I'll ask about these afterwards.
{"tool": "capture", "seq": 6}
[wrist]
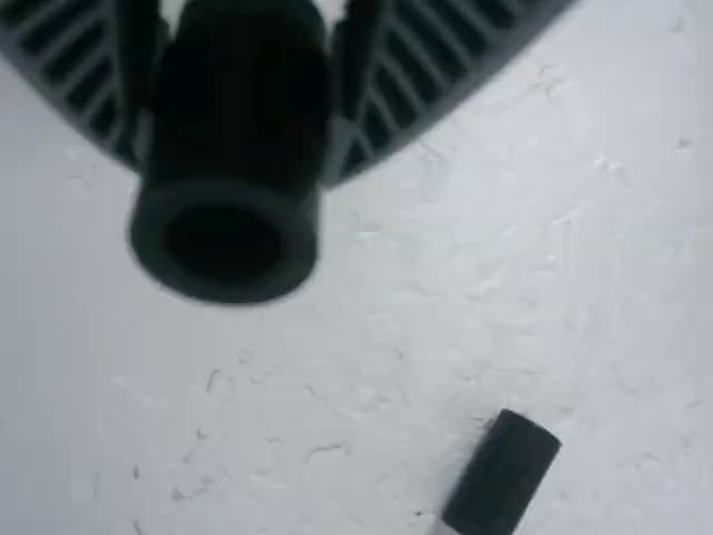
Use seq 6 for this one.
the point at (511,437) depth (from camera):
24 cm
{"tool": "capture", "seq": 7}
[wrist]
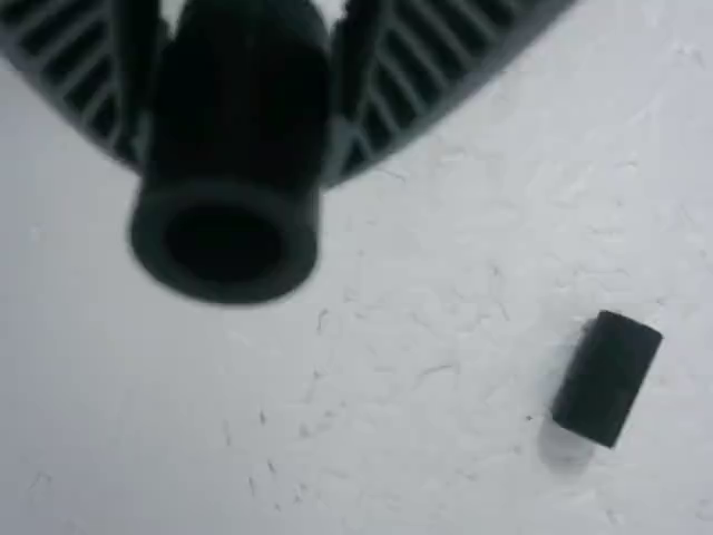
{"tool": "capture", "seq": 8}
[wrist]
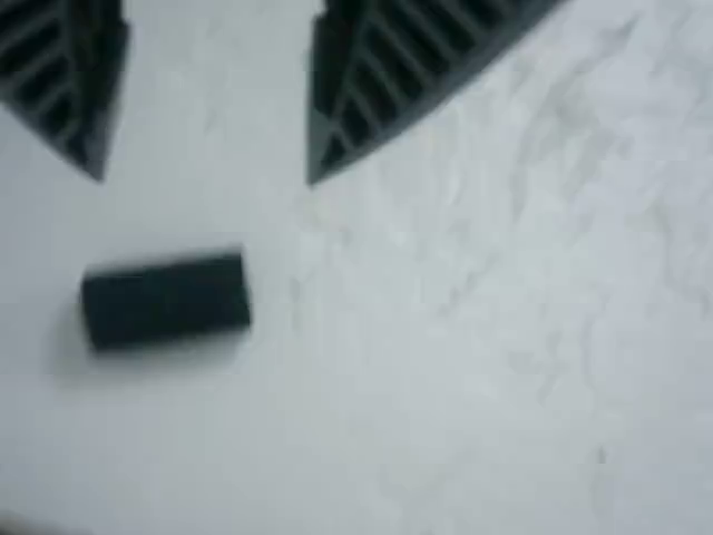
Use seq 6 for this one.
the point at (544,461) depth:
24 cm
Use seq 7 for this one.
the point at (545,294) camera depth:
23 cm
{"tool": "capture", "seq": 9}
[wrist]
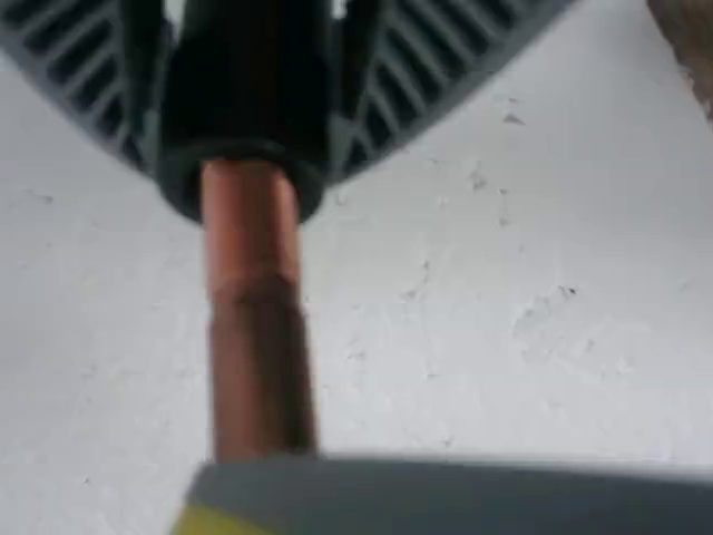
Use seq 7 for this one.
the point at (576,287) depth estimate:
23 cm
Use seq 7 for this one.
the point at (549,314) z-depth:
23 cm
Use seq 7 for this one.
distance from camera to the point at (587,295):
23 cm
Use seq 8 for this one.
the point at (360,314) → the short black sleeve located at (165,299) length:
9 cm
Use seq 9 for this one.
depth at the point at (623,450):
23 cm
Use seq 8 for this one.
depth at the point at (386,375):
24 cm
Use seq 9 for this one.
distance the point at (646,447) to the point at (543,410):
5 cm
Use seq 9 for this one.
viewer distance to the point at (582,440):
23 cm
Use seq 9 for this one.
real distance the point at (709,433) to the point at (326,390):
18 cm
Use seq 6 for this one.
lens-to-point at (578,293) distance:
24 cm
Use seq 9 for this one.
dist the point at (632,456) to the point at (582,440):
2 cm
